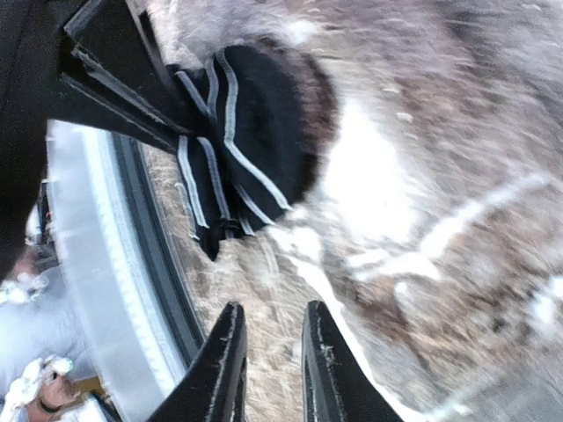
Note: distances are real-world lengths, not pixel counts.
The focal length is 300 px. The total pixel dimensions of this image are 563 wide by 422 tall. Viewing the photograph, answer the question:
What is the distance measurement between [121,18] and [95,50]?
12 millimetres

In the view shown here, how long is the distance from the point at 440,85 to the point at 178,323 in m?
0.205

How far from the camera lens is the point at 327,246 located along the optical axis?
10.6cm

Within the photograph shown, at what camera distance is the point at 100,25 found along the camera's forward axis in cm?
6.5

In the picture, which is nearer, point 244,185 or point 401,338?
point 401,338

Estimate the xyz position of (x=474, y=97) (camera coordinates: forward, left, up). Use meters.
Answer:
(0.066, -0.055, 0.031)

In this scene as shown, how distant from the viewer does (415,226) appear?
8.4 centimetres

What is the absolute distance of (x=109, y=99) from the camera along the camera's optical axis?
0.091m

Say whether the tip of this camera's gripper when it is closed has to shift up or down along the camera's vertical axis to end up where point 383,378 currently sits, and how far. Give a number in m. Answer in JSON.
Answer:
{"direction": "down", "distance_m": 0.033}

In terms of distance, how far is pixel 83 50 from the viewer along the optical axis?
2.65 inches

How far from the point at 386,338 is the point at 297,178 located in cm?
6.7

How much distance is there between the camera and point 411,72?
0.077 m

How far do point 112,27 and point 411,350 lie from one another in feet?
0.460

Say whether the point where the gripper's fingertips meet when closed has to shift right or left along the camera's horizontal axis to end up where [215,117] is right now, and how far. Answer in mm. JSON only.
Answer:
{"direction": "left", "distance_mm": 26}

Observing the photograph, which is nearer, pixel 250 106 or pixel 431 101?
pixel 431 101

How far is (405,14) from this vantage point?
0.239 ft

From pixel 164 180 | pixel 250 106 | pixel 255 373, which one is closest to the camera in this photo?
pixel 250 106

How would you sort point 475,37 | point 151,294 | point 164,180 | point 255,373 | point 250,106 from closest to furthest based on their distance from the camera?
point 475,37 < point 250,106 < point 255,373 < point 164,180 < point 151,294

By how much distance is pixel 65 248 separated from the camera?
46.7 cm

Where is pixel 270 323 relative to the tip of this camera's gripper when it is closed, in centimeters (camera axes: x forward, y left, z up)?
(5.2, 0.2, -2.2)

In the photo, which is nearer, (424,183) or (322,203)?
(424,183)

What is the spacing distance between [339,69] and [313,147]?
0.094ft

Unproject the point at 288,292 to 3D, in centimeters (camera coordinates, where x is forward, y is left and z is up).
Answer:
(12.2, -0.6, -3.3)

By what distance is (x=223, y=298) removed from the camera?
0.506 feet

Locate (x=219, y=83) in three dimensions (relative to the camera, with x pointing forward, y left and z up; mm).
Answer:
(122, 23, 56)

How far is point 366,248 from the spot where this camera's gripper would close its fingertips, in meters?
0.038

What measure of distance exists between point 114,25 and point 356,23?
76 mm
